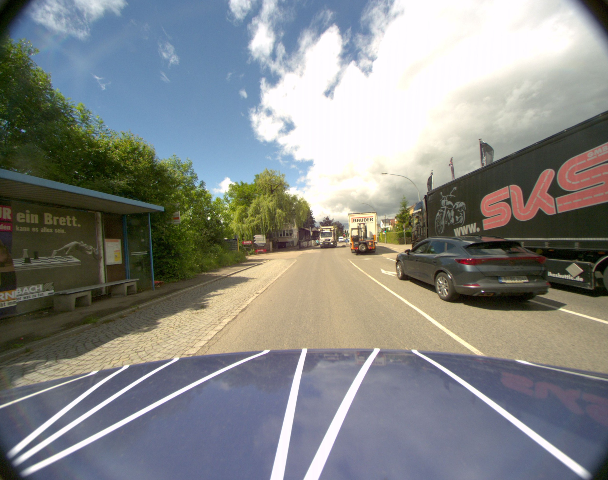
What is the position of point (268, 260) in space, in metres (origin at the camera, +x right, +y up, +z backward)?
(-3.55, -1.78, -20.52)

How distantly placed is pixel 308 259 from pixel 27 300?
1522cm

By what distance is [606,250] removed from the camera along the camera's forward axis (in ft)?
14.7

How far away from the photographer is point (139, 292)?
767 cm

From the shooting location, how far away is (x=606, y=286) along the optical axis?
4.60 meters

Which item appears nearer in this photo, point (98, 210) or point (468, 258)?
point (468, 258)

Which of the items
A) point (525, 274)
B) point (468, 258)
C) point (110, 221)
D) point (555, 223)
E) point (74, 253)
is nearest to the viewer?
point (525, 274)

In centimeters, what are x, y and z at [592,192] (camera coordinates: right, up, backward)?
(630, 110, -468)

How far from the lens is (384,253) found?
69.2 ft

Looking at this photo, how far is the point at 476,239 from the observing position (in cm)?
829

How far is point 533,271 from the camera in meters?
3.61

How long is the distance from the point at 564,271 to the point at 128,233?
11318 mm

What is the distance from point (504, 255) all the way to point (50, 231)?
10257mm

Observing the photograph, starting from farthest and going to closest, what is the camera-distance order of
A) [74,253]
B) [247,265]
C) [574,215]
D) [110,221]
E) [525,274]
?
1. [247,265]
2. [110,221]
3. [74,253]
4. [574,215]
5. [525,274]

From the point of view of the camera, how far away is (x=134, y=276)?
769cm

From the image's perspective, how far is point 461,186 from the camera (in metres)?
9.05

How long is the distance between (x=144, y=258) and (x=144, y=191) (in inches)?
98.8

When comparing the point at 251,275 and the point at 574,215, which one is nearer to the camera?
the point at 574,215

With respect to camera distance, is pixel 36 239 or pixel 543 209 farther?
pixel 543 209

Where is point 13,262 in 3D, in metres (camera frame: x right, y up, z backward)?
(-6.42, -0.45, -4.71)

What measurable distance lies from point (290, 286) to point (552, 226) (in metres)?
7.54

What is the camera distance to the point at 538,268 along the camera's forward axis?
12.0 feet

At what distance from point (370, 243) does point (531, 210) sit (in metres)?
12.2
